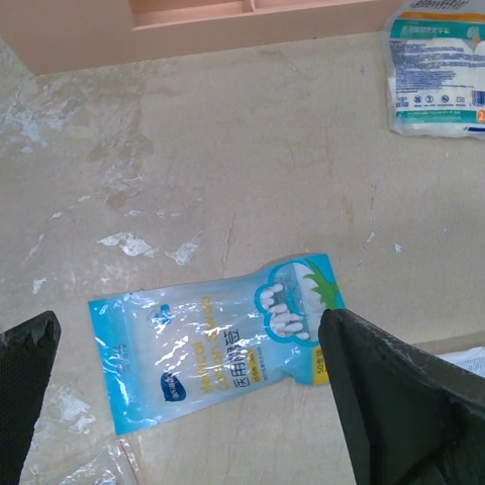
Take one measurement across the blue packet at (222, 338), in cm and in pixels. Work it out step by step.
Real size ≈ 8.1 cm
Edge pixels: (210, 281), (236, 396)
Size in pixels = √((236 − 210)² + (396 − 281)²) = 118 px
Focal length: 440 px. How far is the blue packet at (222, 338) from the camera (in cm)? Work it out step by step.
Depth = focal length × real size / size in pixels = 440 × 8.1 / 118 = 30.2 cm
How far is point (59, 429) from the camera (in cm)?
30.3
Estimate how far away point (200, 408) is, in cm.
30.4
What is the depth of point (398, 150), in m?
0.324
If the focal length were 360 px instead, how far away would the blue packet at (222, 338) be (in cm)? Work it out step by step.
Depth = focal length × real size / size in pixels = 360 × 8.1 / 118 = 24.7 cm
